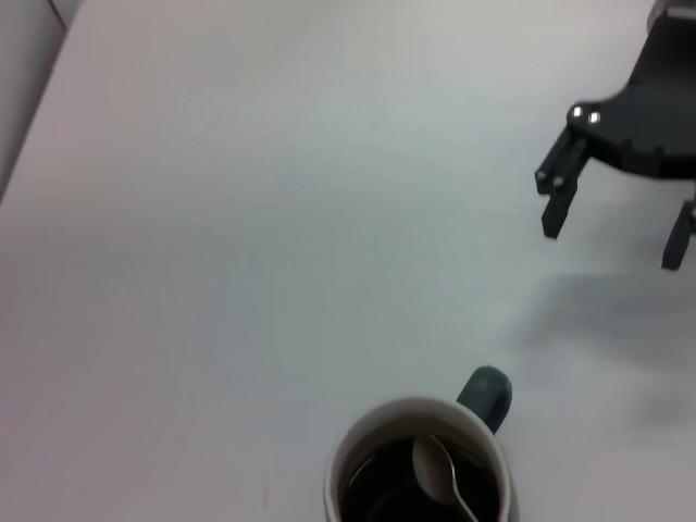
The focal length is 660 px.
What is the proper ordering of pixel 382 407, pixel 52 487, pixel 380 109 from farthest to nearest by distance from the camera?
1. pixel 380 109
2. pixel 52 487
3. pixel 382 407

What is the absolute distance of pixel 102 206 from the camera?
20.64 inches

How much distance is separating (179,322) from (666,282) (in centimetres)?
31.4

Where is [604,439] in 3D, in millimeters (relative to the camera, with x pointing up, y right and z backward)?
(-97, 144, -366)

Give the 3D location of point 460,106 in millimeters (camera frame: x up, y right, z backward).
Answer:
(125, 94, -524)

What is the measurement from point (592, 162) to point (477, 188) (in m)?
0.081

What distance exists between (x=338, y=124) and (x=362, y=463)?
11.38 inches

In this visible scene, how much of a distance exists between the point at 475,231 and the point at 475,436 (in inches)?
7.37

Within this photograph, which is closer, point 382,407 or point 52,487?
point 382,407

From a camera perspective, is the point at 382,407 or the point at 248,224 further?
the point at 248,224

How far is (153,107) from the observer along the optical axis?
0.582 meters

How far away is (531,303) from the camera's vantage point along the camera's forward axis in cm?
41.9

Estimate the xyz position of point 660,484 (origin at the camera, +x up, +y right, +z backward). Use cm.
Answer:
(-11.5, 16.7, -34.9)

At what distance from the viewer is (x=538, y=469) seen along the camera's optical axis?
0.363 m

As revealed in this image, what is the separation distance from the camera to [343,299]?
441 millimetres

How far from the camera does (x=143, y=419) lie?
0.417 m

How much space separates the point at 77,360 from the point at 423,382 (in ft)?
0.760

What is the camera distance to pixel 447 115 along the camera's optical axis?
20.50 inches

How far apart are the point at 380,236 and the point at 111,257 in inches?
7.89

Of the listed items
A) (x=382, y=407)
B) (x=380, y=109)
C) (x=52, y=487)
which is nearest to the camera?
(x=382, y=407)

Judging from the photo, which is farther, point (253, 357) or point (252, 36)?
point (252, 36)

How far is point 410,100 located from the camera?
0.536 meters

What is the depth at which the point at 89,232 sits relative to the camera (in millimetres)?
512
